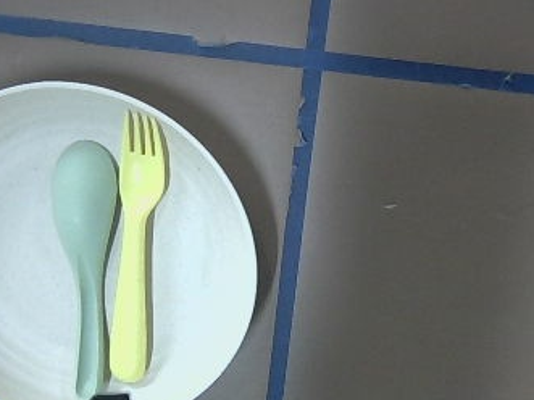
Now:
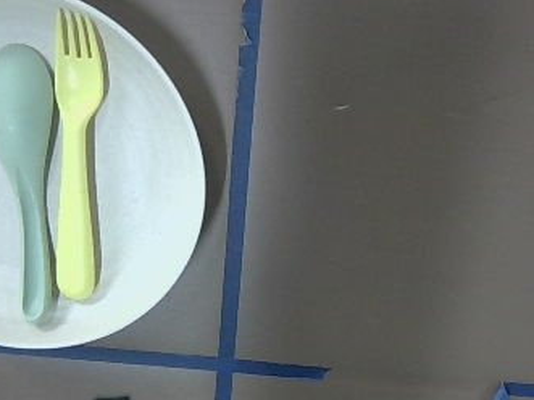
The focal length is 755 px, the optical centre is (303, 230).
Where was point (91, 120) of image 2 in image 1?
[151, 212]
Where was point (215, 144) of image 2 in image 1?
[267, 238]
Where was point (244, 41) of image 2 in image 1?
[299, 142]
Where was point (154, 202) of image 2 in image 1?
[206, 291]
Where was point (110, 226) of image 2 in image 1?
[163, 313]
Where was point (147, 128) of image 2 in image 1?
[203, 221]
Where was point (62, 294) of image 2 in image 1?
[113, 376]
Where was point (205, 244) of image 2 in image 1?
[255, 333]
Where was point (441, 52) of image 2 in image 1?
[489, 157]
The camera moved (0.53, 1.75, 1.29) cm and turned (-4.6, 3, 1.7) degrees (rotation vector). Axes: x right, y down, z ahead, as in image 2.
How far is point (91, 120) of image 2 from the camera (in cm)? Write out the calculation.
In image 1: (151, 212)
Lens distortion: small
With the camera's turn undone = (151, 212) rotated by (4.6, -3, -1.7) degrees = (107, 156)
Parallax in y = 156 - 120 = 36 px
Pixels from centre = 156 - 230 = -74 px
Depth = (focal length · move down - pixels from centre · move ahead) / parallax = (755 · 1.75 - (-74) · 1.29) / 36 = (1321.25 - (-95.46)) / 36 = 1416.71 / 36 = 39.4 cm
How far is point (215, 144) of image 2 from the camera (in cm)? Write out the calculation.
In image 1: (267, 238)
Lens distortion: small
With the camera's turn undone = (267, 238) rotated by (4.6, -3, -1.7) degrees = (226, 179)
Parallax in y = 179 - 144 = 35 px
Pixels from centre = 179 - 230 = -51 px
Depth = (focal length · move down - pixels from centre · move ahead) / parallax = (755 · 1.75 - (-51) · 1.29) / 35 = (1321.25 - (-65.79)) / 35 = 1387.04 / 35 = 39.6 cm
